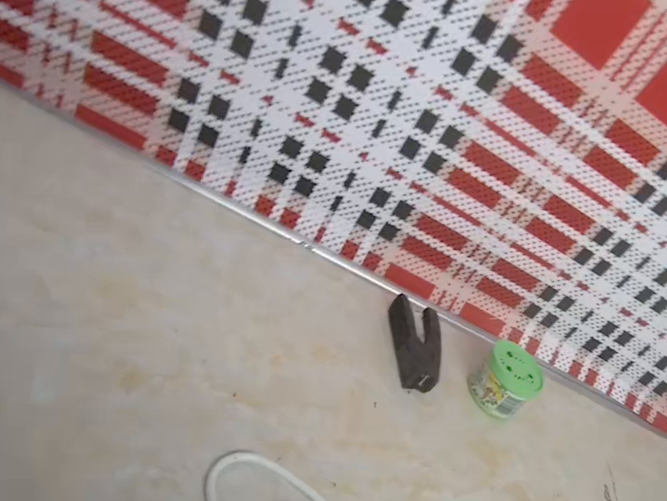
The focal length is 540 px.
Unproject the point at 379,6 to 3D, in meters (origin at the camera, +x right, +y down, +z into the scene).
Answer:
(0.049, -0.210, 0.536)

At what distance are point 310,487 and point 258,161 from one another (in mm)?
353

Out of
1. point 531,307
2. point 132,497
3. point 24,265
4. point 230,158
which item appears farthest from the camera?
point 531,307

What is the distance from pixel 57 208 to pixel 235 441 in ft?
0.781

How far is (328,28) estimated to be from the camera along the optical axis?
55.5 cm

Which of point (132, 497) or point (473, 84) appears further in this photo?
point (473, 84)

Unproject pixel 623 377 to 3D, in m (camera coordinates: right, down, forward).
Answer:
(0.434, 0.176, 0.739)

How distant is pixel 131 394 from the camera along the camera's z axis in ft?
1.319

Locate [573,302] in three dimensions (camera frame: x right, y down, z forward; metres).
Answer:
(0.325, 0.064, 0.688)

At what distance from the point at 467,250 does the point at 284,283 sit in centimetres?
24.1

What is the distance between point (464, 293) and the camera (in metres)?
0.703

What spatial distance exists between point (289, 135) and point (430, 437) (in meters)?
0.333

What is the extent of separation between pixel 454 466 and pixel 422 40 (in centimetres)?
38.3

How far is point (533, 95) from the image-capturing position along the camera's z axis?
0.555 m

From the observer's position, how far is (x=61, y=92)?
0.622 m

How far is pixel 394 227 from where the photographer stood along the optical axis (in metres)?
0.666

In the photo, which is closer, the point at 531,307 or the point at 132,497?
the point at 132,497

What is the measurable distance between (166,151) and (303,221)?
0.522 feet

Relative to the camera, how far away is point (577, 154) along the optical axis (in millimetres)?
579

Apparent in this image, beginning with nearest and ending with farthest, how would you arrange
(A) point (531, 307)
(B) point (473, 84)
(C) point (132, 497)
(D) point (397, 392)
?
(C) point (132, 497), (D) point (397, 392), (B) point (473, 84), (A) point (531, 307)

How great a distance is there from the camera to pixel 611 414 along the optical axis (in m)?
0.673

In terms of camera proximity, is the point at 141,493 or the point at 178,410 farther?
the point at 178,410

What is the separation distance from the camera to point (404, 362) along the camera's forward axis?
0.534m
